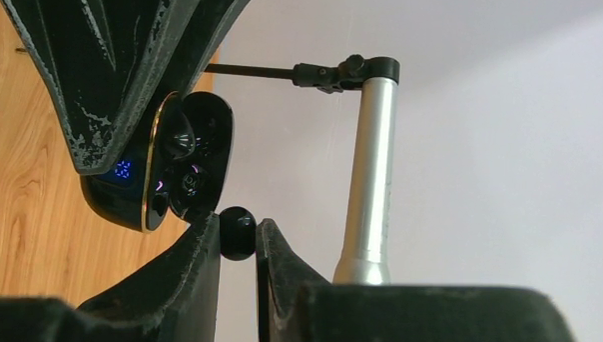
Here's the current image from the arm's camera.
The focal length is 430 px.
the point at (108, 147) distance to camera: 12.7 cm
range to the point at (529, 255): 62.8 cm
the point at (515, 50) camera range: 65.5 cm
straight-line distance the point at (550, 192) to the point at (529, 255): 9.2 cm
d(the point at (588, 174), the point at (515, 50)): 19.8 cm
lens-to-point at (602, 61) distance: 62.9 cm
measured depth of the point at (260, 174): 74.1 cm
the point at (588, 174) camera range: 62.1 cm
